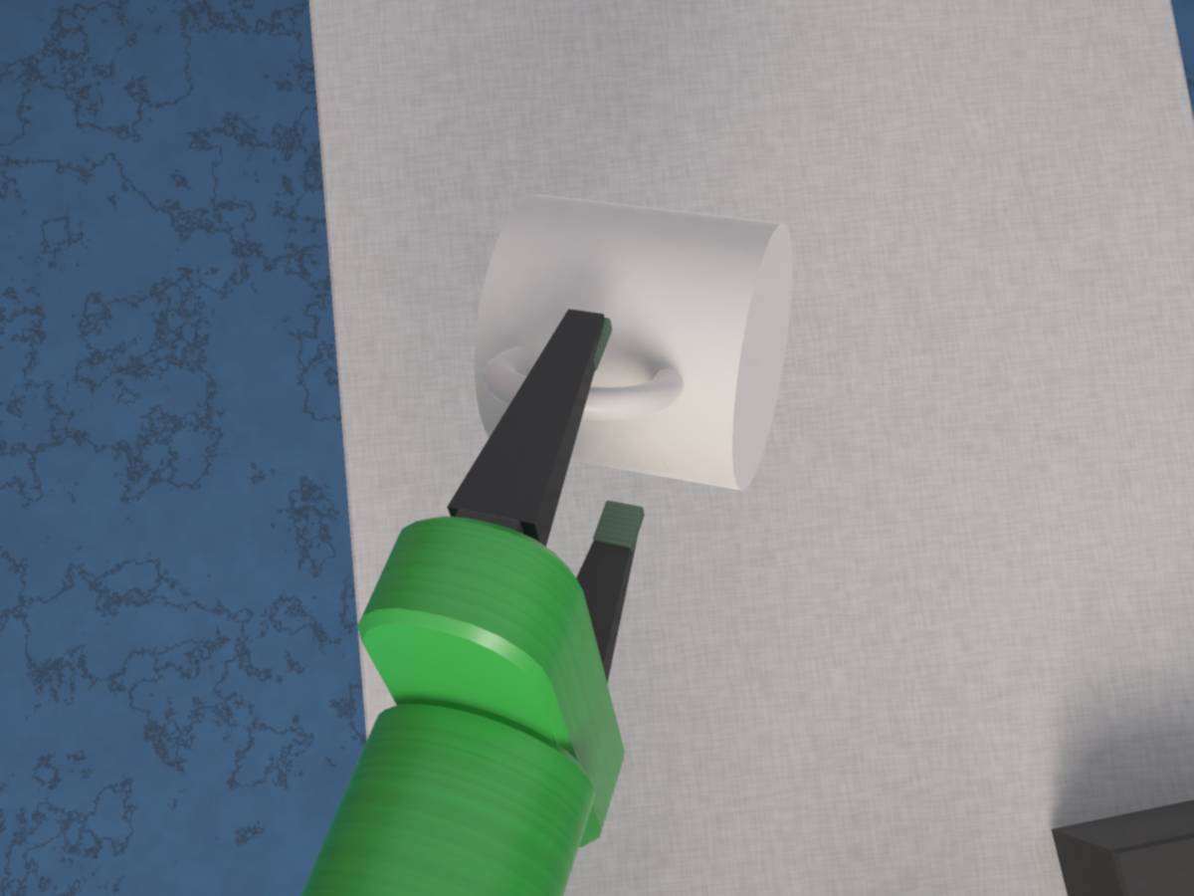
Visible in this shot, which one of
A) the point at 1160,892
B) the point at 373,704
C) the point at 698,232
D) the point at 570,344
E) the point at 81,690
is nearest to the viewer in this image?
the point at 570,344

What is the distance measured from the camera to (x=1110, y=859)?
657 millimetres

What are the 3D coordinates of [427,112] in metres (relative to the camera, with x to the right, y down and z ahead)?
(-0.104, -0.205, 0.810)

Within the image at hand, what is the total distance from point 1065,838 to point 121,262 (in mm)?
1286

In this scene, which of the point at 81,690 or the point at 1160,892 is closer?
the point at 1160,892

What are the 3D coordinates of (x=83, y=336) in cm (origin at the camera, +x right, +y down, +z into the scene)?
(-61.6, -13.4, 158.4)

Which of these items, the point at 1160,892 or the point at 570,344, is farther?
the point at 1160,892

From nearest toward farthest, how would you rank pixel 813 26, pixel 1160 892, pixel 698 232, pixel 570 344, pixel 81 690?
pixel 570 344 < pixel 698 232 < pixel 1160 892 < pixel 813 26 < pixel 81 690

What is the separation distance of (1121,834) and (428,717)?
1.592 ft

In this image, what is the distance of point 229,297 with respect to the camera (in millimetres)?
1593

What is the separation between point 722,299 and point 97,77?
57.47 inches

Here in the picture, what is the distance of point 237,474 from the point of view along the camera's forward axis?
61.34 inches

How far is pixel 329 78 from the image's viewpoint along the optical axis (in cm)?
81.3

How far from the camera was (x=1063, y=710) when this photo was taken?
753 millimetres

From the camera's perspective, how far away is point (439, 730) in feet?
1.11

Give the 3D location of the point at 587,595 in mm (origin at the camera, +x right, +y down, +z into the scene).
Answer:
(-3, 50, 449)

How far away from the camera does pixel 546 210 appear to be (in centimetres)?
43.6

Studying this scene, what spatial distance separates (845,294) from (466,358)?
0.23 metres

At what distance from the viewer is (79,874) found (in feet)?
4.86

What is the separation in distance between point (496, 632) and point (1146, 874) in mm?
479

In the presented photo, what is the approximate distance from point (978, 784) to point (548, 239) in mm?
471

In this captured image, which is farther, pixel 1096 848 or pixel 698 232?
pixel 1096 848

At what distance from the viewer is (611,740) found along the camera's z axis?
395mm
